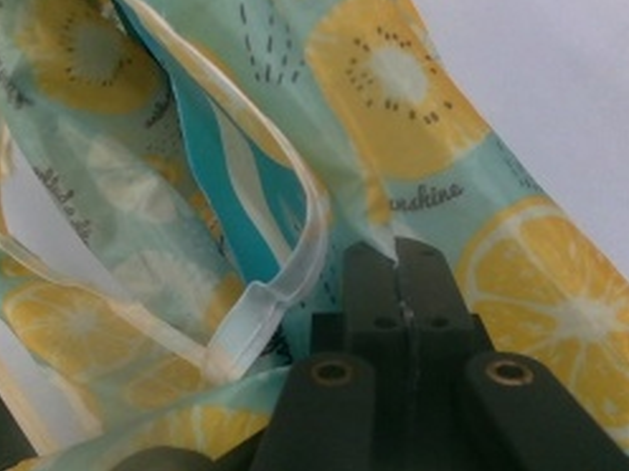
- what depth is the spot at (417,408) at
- Approximately 3.1 inches.
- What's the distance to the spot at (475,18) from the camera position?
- Approximately 14.6 inches.
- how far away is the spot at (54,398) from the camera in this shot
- Approximately 14.2 inches.
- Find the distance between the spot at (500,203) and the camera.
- Approximately 4.9 inches.
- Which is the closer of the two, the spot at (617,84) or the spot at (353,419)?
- The spot at (353,419).
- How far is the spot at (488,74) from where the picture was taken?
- Approximately 14.2 inches.
